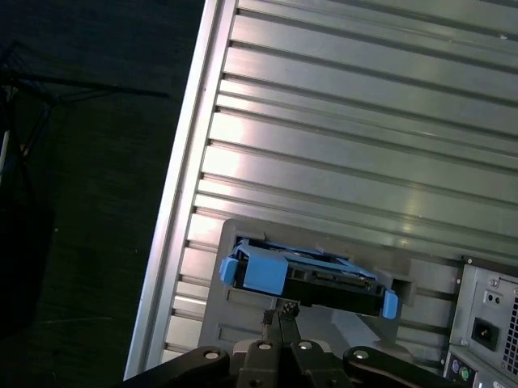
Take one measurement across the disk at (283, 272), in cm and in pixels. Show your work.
Actual size ≈ 11.5 cm
Edge pixels: (221, 260), (397, 295)
Size in pixels = √((397 − 221)² + (295 − 260)²) = 179 px
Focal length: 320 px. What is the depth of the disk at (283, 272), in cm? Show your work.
Depth = focal length × actual size / size in pixels = 320 × 11.5 / 179 = 20.6 cm
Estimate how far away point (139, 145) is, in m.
1.191
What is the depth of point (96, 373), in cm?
115.5
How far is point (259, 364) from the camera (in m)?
0.097
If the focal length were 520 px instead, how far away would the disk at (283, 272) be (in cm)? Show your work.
Depth = focal length × actual size / size in pixels = 520 × 11.5 / 179 = 33.4 cm
